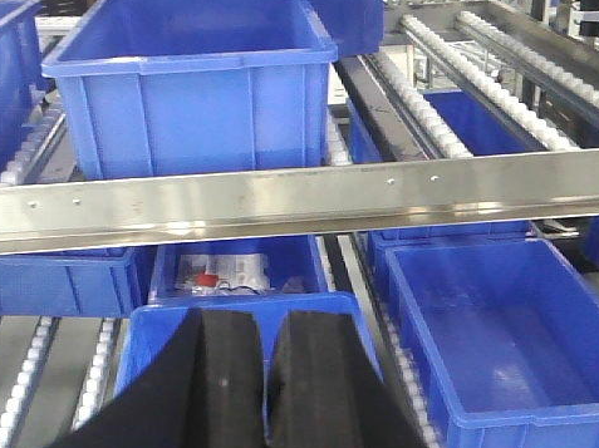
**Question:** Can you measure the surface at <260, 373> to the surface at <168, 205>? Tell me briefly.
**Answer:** About 0.682 m.

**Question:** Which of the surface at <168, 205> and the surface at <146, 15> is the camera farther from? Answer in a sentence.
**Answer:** The farther one is the surface at <146, 15>.

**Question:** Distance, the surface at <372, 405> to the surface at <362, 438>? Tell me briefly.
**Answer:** Somewhere around 0.008 m.

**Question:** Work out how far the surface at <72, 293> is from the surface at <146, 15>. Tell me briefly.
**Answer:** Close to 0.588 m.

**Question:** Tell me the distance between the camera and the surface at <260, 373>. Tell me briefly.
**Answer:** Close to 0.102 m.

